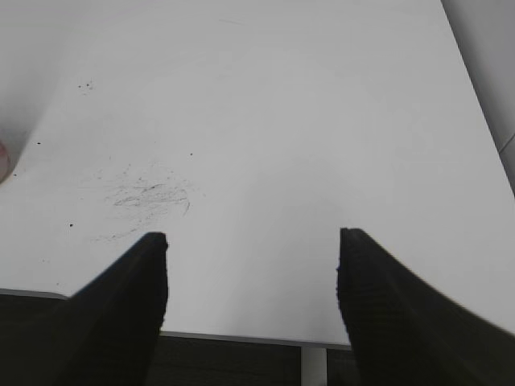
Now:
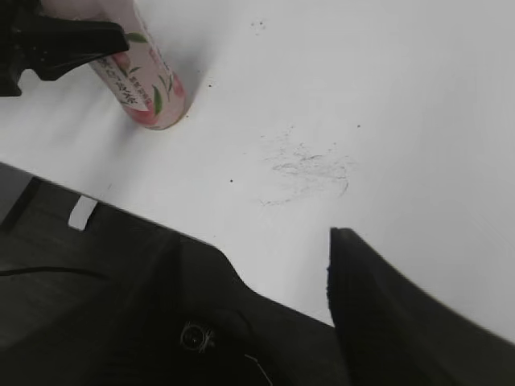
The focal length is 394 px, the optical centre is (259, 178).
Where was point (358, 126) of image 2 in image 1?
[191, 154]
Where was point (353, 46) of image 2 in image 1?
[176, 92]
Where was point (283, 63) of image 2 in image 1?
[113, 113]
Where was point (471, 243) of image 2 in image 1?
[300, 227]
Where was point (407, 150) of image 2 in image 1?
[236, 166]
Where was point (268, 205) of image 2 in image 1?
[113, 239]
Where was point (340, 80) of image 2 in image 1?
[169, 120]
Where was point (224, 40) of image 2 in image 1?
[49, 101]
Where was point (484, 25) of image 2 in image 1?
[276, 67]
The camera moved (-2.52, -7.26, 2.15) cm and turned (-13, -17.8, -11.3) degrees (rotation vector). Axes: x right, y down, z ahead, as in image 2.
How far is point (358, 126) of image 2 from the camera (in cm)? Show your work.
In image 1: (191, 154)
Lens distortion: small
Corrected for the turn = (191, 154) rotated by (13, 17.8, 11.3) degrees = (329, 60)
Parallax in y = 60 - 126 = -66 px
Pixels from centre = 60 - 178 = -118 px
Depth = (focal length * move down - pixels from centre * move ahead) / parallax = (394 * (-7.26) - (-118) * 2.15) / (-66) = (-2860.44 - (-253.7)) / (-66) = -2606.74 / (-66) = 39.5 cm
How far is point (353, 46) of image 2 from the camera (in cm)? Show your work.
In image 1: (176, 92)
Lens distortion: small
Corrected for the turn = (176, 92) rotated by (13, 17.8, 11.3) degrees = (327, -11)
Parallax in y = -11 - 46 = -57 px
Pixels from centre = -11 - 178 = -189 px
Depth = (focal length * move down - pixels from centre * move ahead) / parallax = (394 * (-7.26) - (-189) * 2.15) / (-57) = (-2860.44 - (-406.35)) / (-57) = -2454.09 / (-57) = 43.1 cm
